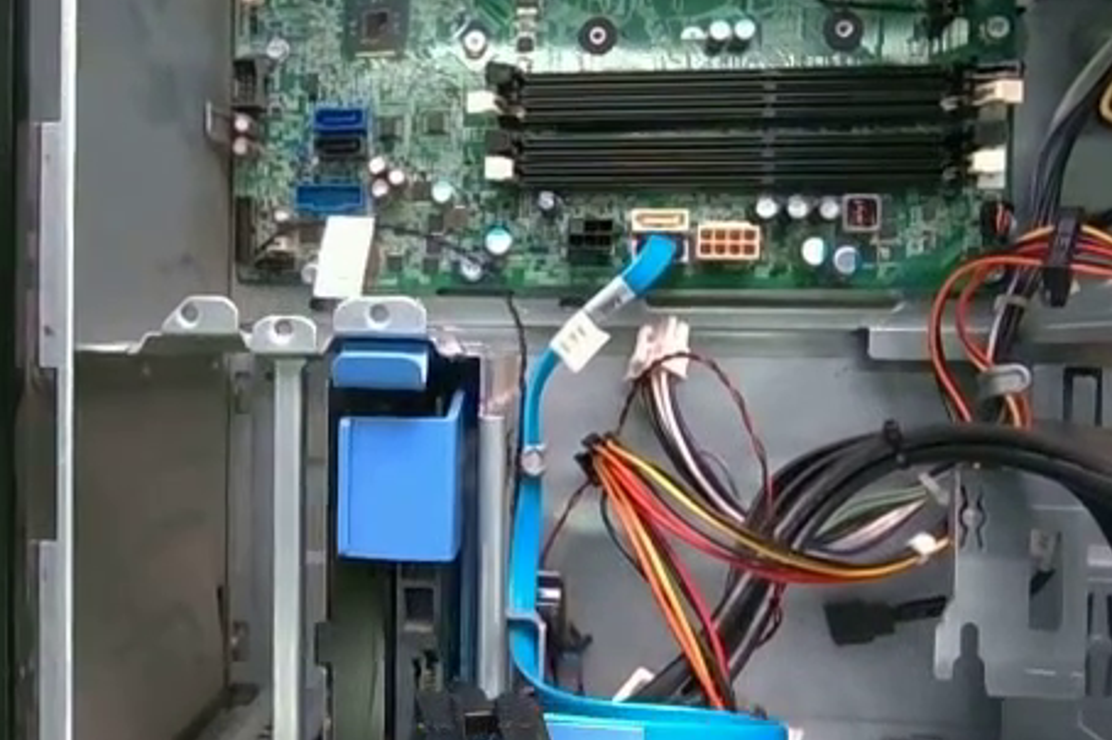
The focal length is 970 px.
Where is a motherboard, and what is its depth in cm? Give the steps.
Location: (571, 11)
Endpoints: (236, 29), (1020, 29)
Span in the image = 1020 − 236 = 784 px
Actual span ≈ 24.6 cm
Distance = focal length × actual span ÷ span in the image = 970 × 24.6 ÷ 784 = 30.4 cm
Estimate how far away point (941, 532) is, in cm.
25.6
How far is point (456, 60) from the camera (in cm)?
31.6
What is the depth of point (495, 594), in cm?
18.7
